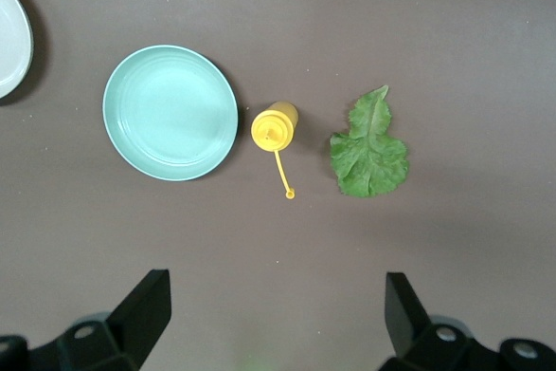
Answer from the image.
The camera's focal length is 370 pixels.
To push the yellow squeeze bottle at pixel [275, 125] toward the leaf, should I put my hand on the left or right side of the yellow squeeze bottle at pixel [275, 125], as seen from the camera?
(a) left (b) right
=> a
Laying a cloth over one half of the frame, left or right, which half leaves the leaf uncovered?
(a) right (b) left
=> b
